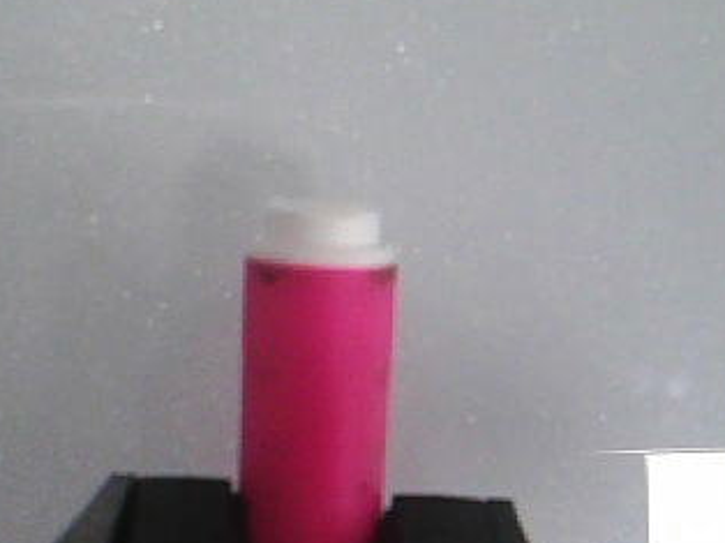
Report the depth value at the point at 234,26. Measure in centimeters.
About 13.9 centimeters from the camera.

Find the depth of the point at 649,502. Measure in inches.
I'd estimate 6.0 inches.

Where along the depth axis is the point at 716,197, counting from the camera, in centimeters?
Around 15.0 centimeters.

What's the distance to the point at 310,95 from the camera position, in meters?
Roughly 0.141 meters from the viewpoint.

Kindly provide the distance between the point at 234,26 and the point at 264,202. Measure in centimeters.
Around 2.2 centimeters, point to point.

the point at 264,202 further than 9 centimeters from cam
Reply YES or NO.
YES

